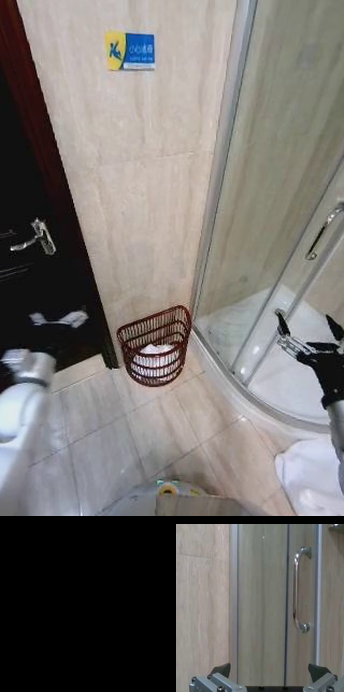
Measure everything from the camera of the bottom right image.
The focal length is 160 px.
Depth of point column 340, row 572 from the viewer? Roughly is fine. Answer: ~110 centimeters.
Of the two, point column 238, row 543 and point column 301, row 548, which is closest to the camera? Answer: Point column 301, row 548.
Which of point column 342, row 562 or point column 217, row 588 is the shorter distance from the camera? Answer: Point column 217, row 588.
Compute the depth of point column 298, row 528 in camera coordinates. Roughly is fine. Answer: ~41 centimeters.
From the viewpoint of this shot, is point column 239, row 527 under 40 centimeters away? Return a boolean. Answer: False
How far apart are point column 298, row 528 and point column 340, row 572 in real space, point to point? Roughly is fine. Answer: ~82 centimeters.
